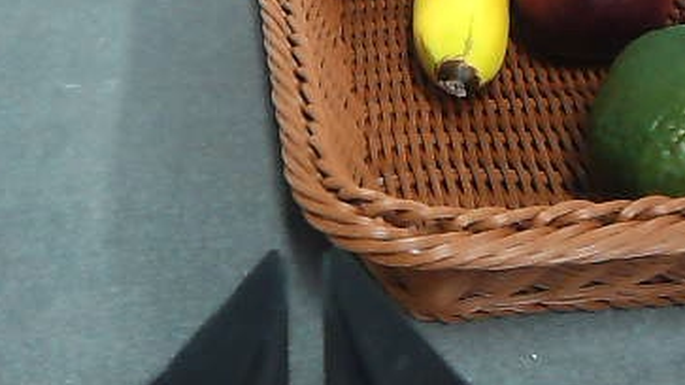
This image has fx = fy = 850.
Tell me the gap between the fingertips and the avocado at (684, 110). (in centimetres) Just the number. 18.0
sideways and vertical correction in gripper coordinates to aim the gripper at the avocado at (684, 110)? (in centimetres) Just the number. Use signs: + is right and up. 11.4, -3.3
